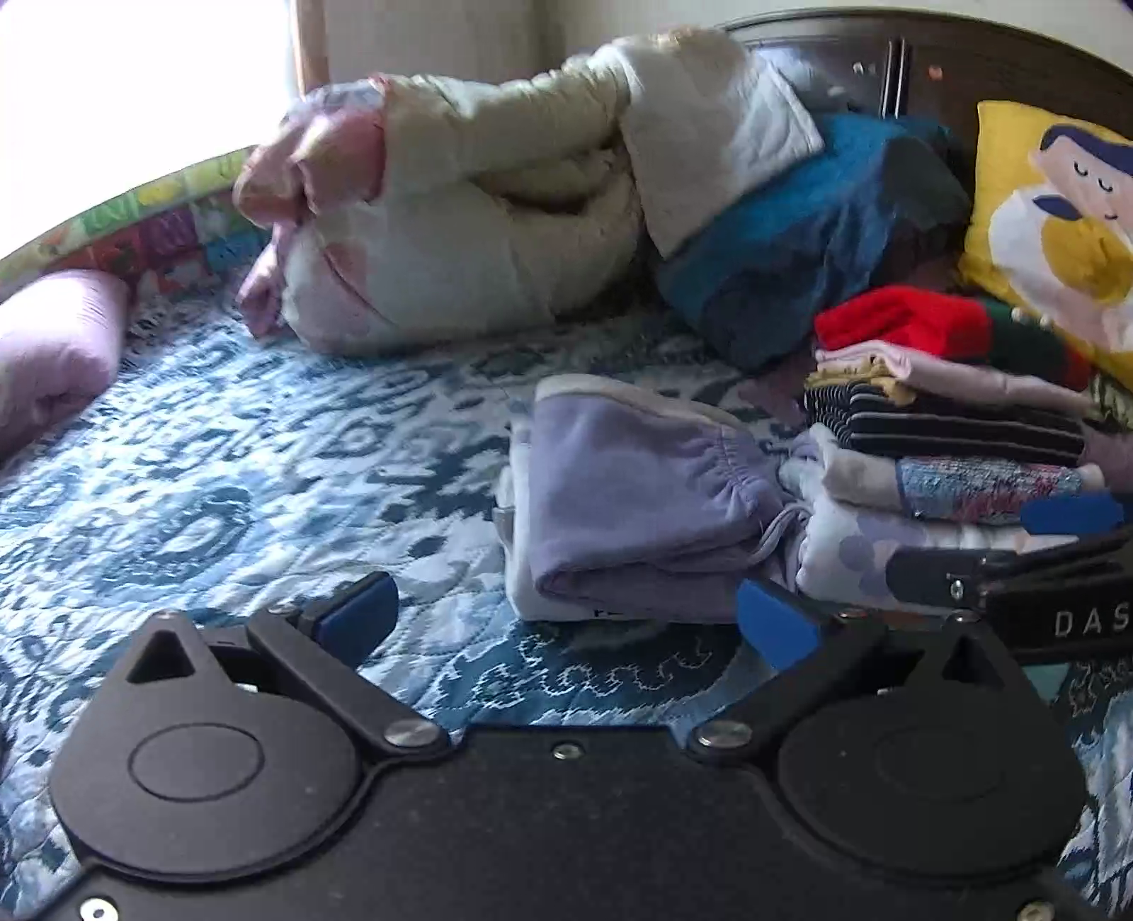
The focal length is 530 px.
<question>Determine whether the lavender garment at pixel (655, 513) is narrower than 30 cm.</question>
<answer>Yes</answer>
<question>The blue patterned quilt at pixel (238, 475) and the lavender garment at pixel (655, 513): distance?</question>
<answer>45.9 cm</answer>
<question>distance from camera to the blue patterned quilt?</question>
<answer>50.2 cm</answer>
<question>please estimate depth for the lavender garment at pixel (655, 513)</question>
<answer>31.3 cm</answer>
